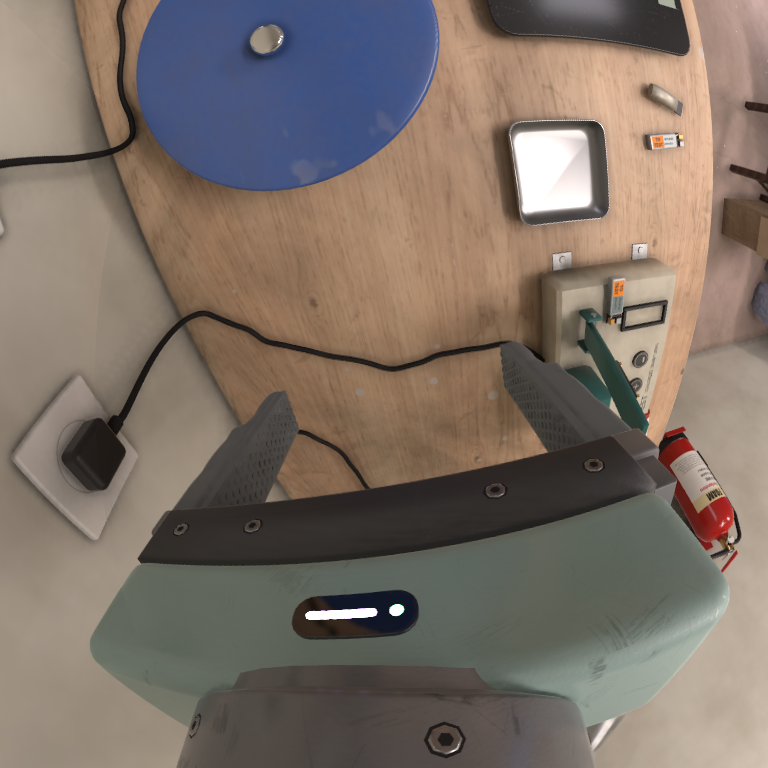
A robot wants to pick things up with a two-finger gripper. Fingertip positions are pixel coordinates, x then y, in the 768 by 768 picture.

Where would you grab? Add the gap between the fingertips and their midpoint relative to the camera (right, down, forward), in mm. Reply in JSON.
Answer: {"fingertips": [[660, 122], [665, 158]], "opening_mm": 38, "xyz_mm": [280, -244, 235]}

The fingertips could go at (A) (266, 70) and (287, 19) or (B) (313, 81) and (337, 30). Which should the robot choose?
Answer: A

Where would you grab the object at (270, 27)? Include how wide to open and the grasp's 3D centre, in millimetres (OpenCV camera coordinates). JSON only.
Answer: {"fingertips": [[245, 67], [298, 21]], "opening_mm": 43, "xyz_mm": [-66, -200, 143]}

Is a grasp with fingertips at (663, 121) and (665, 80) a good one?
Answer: Yes

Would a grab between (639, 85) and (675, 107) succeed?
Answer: No

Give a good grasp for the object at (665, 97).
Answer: [[662, 116], [667, 86]]

